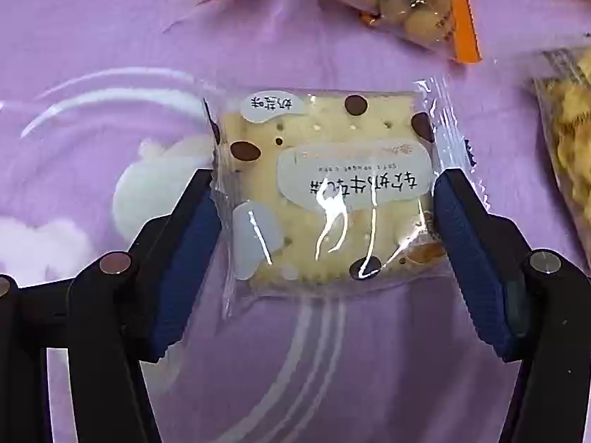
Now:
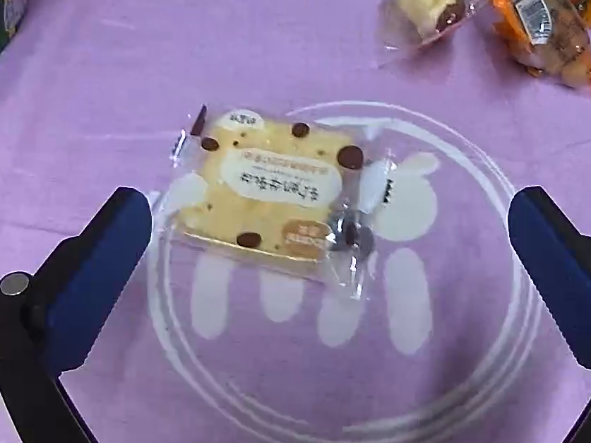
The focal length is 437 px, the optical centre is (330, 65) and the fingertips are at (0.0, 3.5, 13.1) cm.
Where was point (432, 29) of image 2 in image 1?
out of view
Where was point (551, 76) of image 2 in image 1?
[390, 27]
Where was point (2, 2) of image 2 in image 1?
out of view
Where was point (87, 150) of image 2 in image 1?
out of view
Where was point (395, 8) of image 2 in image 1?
out of view
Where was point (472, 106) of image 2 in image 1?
[278, 69]
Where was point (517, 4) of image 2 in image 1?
out of view
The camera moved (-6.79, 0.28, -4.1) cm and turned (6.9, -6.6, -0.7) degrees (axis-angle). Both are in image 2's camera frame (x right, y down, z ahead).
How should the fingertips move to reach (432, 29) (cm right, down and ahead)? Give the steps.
Same point in image 1: out of view, so can't triangulate
Depth ≈ 20.5 cm
Right of the camera = (x − centre x) × depth / focal length = (432 − 330) × 20.5 / 437 = 4.8 cm
Down from the camera = (y − centre y) × depth / focal length = (29 − 65) × 20.5 / 437 = -1.7 cm
Offset = (right, down, depth) − fingertips = (4.8, -1.7, 20.5) − (0.0, 3.5, 13.1) = (4.8, -5.2, 7.4) cm
Is that point where the fingertips would close? no
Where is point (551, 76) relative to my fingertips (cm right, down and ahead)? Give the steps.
Same point in image 1: (390, 27)
Lens distortion: too large to triangulate
Depth ≈ 21.6 cm
Right of the camera ≈ 12.0 cm
Down from the camera ≈ 0.6 cm
Offset = (right, down, depth) − fingertips = (12.0, 0.6, 21.6) − (0.0, 3.5, 13.1) = (12.0, -2.9, 8.5) cm
Is that point where the fingertips would close? no
